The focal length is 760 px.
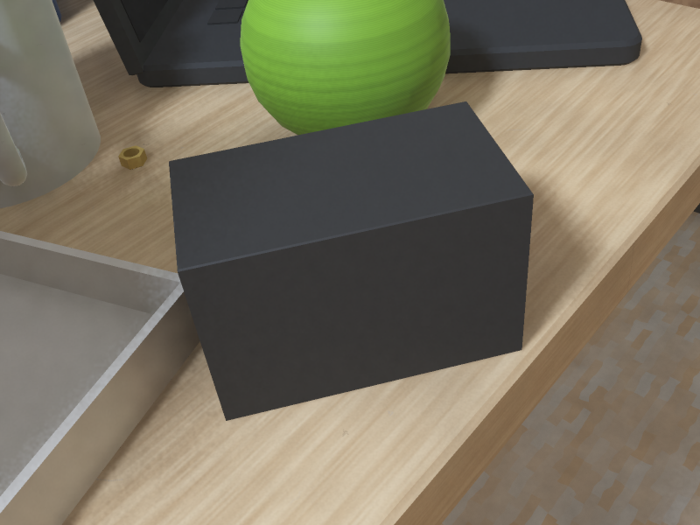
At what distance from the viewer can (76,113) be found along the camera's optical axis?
0.316 meters

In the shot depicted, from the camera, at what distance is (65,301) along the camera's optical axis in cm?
25.6

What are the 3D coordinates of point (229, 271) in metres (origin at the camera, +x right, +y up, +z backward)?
(-0.029, -0.002, -0.182)

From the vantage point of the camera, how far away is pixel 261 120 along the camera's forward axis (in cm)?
34.1

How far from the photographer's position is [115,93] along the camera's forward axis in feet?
1.229

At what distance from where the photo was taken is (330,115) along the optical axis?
0.919 ft

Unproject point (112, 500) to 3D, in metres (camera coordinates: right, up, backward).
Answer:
(-0.062, -0.062, -0.199)

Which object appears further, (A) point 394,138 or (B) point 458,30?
(B) point 458,30

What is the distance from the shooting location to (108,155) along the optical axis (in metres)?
0.331

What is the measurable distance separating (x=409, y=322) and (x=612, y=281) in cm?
8.8

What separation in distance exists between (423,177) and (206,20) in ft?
0.815

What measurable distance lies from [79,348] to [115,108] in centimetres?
16.1

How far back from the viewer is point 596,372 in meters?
1.263

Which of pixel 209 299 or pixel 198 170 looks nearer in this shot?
pixel 209 299

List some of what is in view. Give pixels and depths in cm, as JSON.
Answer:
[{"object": "block", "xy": [352, 256], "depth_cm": 18.7}]

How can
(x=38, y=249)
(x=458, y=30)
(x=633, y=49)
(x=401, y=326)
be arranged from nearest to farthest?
(x=401, y=326) < (x=38, y=249) < (x=633, y=49) < (x=458, y=30)

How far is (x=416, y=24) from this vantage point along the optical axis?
0.272 m

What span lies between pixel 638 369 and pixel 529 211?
116.7 centimetres
